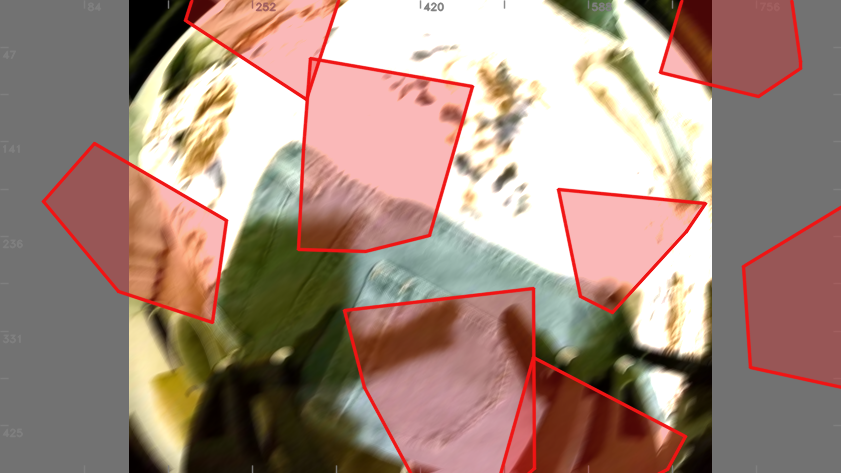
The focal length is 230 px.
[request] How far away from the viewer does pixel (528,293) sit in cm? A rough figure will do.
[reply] 16
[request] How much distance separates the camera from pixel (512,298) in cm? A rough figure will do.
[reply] 16
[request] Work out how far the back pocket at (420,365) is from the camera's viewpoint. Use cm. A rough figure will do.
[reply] 14
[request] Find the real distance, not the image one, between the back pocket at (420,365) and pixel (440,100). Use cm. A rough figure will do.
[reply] 22
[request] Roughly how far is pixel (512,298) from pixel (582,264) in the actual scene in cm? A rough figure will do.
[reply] 10
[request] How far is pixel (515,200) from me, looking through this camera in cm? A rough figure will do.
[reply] 18
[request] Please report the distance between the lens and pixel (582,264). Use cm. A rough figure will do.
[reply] 18
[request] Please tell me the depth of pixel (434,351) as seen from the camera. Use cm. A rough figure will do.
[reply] 14
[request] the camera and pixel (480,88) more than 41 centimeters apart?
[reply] nope
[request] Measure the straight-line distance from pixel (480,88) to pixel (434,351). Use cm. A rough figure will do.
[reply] 25
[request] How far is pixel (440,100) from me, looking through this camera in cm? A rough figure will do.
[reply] 18
